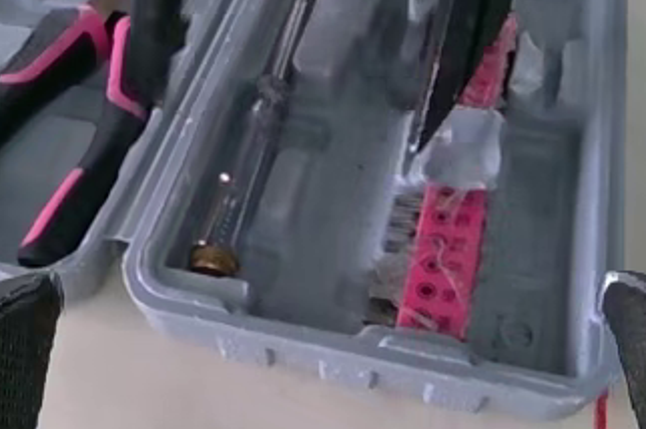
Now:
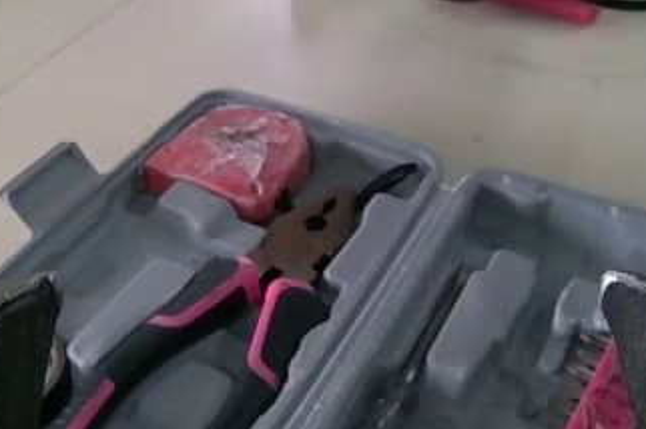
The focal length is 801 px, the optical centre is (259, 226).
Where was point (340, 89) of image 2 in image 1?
out of view
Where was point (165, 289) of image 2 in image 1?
[3, 50]
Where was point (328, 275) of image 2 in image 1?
[174, 9]
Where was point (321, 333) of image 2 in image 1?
[179, 59]
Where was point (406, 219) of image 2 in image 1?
out of view
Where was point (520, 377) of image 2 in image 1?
[385, 75]
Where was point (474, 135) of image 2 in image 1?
out of view
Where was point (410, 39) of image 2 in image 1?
out of view
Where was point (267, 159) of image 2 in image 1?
out of view
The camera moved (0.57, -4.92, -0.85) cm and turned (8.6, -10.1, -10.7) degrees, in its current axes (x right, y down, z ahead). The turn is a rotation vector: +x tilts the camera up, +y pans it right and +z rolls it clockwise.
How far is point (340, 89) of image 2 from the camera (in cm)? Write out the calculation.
Same point in image 1: out of view, so can't triangulate
Estimated depth ≈ 39.9 cm
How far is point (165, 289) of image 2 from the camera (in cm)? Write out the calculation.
Same point in image 1: (3, 50)
Lens distortion: small
Corrected for the turn = (3, 50) rotated by (-8.6, 10.1, 10.7) degrees = (179, 148)
Parallax in y = 148 - 289 = -141 px
Pixels from centre = 148 - 226 = -78 px
Depth = (focal length × move down - pixels from centre × move ahead) / parallax = (801 × (-4.92) - (-78) × (-0.85)) / (-141) = (-3940.92 - 66.3) / (-141) = -4007.22 / (-141) = 28.4 cm
